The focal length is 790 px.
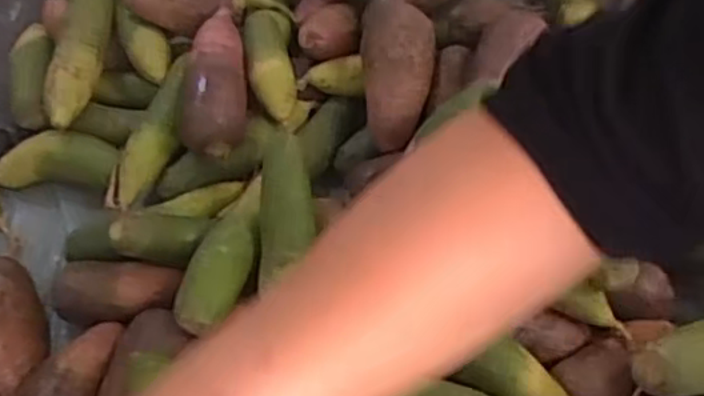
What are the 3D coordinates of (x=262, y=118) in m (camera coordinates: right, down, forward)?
(-0.104, -0.093, 0.915)

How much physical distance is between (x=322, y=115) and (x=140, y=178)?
0.230m

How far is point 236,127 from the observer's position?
0.864 meters

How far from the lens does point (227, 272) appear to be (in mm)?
749

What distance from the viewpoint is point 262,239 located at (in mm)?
757

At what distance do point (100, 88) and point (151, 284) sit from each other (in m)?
0.340

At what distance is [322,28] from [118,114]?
26.6 cm

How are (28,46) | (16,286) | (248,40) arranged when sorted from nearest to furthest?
1. (16,286)
2. (248,40)
3. (28,46)

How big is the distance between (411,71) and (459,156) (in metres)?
0.607

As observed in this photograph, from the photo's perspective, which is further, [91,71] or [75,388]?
[91,71]

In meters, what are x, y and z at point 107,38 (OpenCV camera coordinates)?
(-0.307, -0.201, 0.983)

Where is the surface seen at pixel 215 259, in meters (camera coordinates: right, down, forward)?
(-0.129, 0.058, 0.745)

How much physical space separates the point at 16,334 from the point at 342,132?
43.3 centimetres

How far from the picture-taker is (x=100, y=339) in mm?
760

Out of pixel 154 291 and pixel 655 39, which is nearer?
pixel 655 39

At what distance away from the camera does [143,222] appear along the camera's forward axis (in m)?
0.784

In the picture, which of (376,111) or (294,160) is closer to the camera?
(294,160)

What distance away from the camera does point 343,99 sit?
96.5 cm

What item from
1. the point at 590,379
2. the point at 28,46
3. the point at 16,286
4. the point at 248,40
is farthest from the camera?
the point at 28,46

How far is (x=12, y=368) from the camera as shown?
2.491 ft

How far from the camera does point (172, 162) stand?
0.894 m

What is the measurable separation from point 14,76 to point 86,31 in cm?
14.5

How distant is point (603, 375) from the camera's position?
69.3 centimetres
